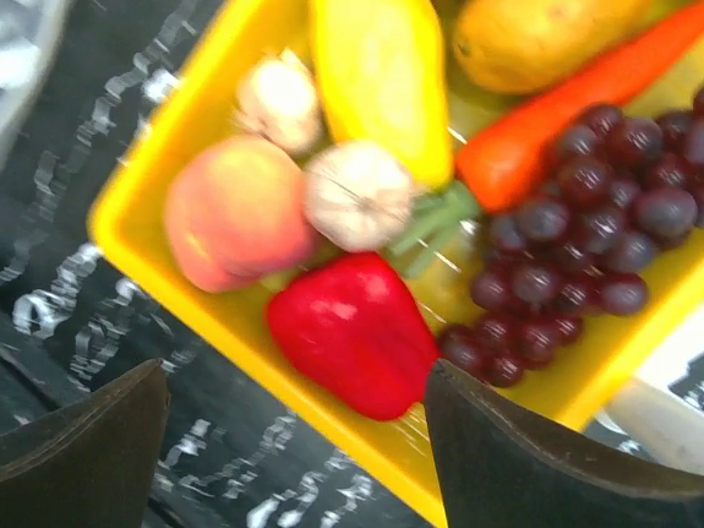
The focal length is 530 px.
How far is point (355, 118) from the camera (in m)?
0.252
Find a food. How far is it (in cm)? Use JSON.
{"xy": [378, 43], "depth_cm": 24.1}
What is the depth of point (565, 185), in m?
0.222
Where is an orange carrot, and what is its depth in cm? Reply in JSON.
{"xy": [501, 162], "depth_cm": 25.1}
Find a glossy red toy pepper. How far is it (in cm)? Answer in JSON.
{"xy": [353, 337], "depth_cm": 24.9}
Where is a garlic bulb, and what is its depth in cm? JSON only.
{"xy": [360, 190], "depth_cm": 23.0}
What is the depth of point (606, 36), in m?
0.227
